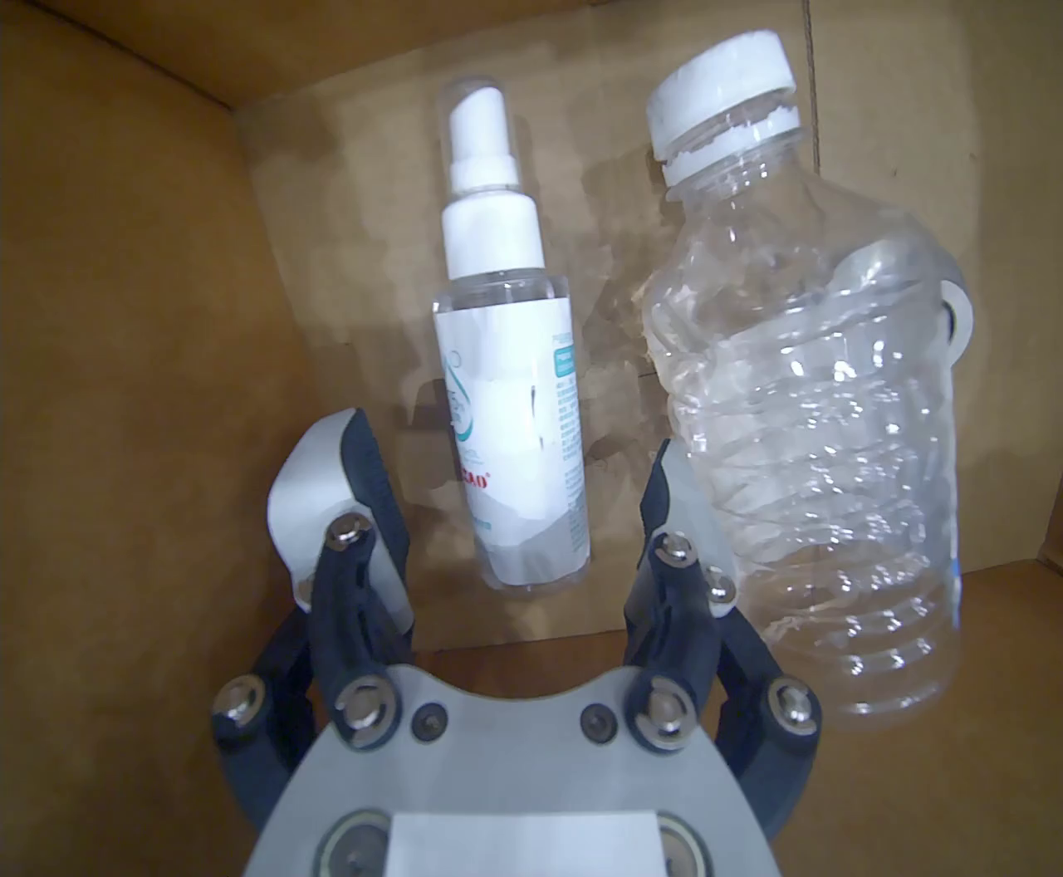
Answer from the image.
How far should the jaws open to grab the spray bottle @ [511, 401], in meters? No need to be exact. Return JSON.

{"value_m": 0.03}

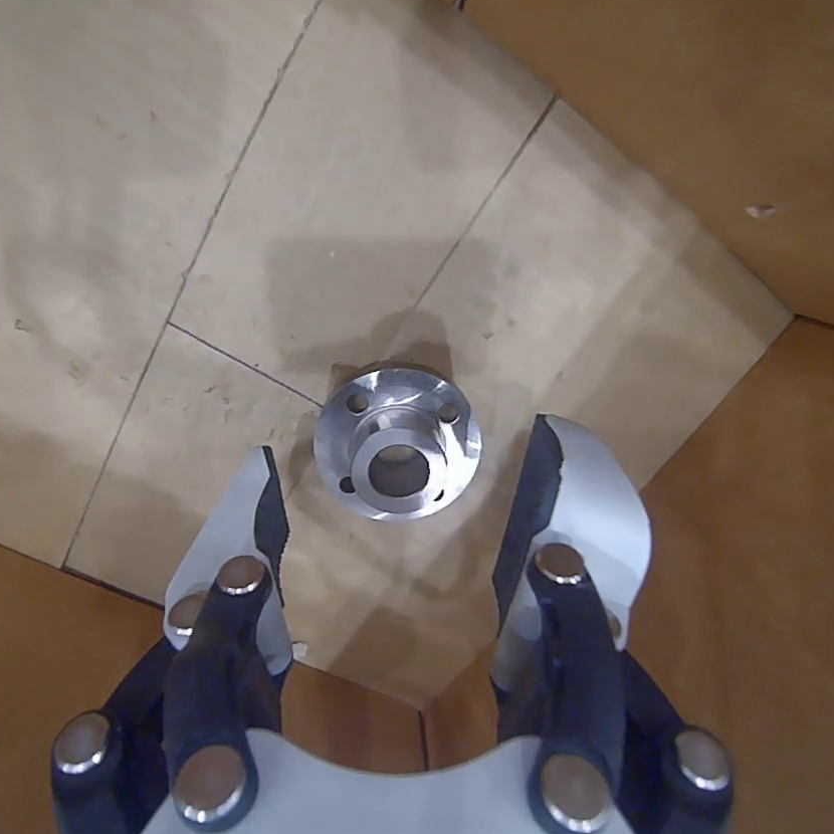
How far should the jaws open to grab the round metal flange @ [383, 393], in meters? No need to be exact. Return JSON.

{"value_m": 0.05}

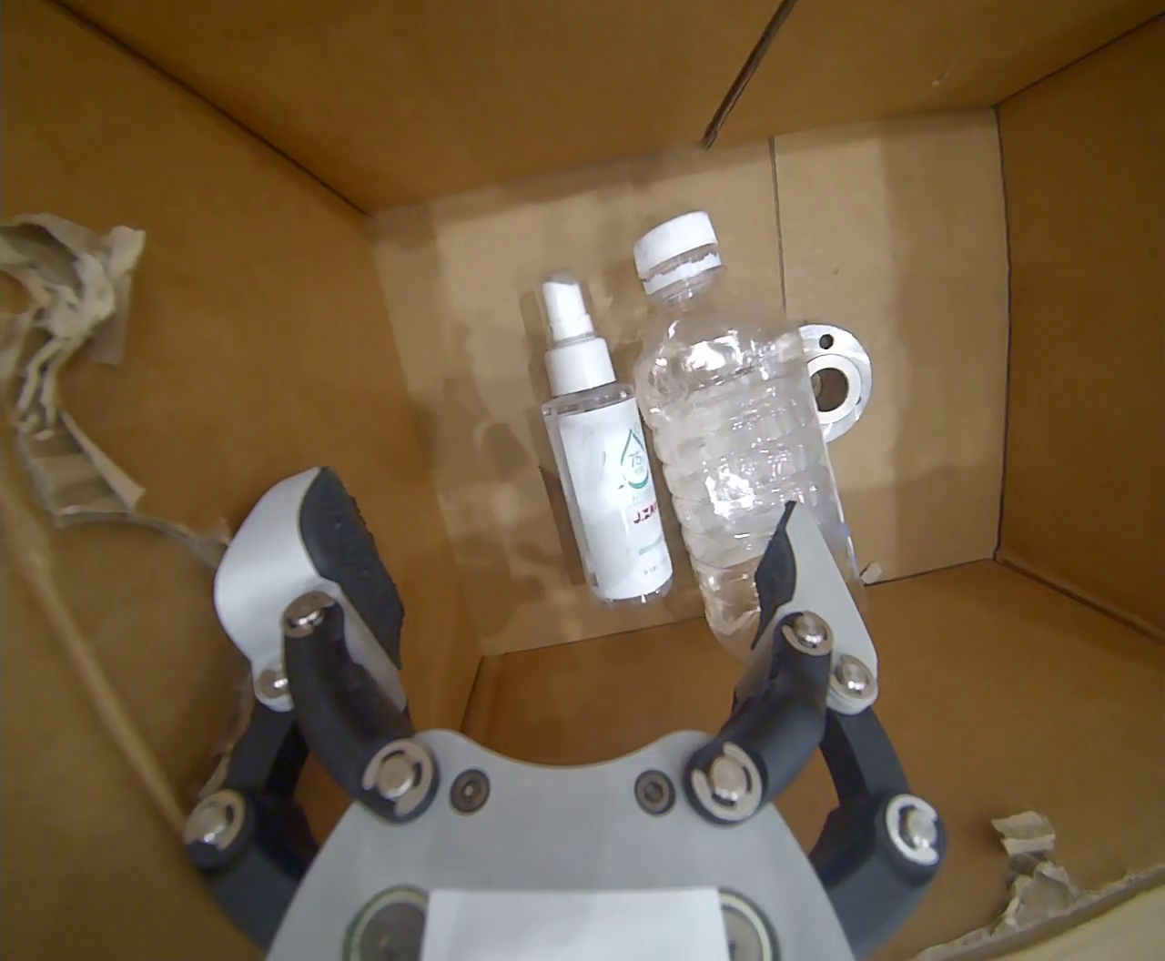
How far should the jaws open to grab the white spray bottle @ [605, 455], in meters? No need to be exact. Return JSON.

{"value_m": 0.04}

